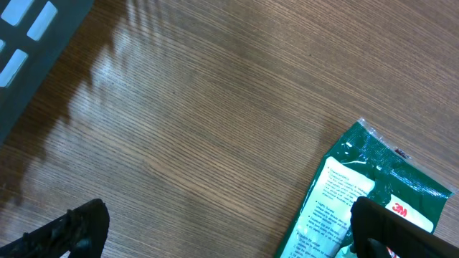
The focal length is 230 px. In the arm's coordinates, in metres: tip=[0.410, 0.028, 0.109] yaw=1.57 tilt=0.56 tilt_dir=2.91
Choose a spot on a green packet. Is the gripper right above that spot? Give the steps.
Green packet: at (366, 168)
Where the gripper would land: (209, 176)
Offset right in the picture ≈ 0.151 m
Offset up in the picture ≈ 0.008 m
Picture right, in the arm's axes = (cos(yaw), sin(yaw)) = (cos(1.57), sin(1.57)) = (0.001, 1.000)
Picture up, in the arm's axes = (-sin(yaw), cos(yaw)) = (-1.000, 0.001)
Move = offset right × picture right + offset up × picture up = 0.151 × (0.001, 1.000) + 0.008 × (-1.000, 0.001) = (-0.008, 0.151) m
Goal = tip + move = (0.410, 0.028) + (-0.008, 0.151) = (0.402, 0.179) m
Length of the move = √((-0.008)² + 0.151²) = 0.151 m
Lined up (within 0.02 m)? 0.151 ≥ 0.02, so no
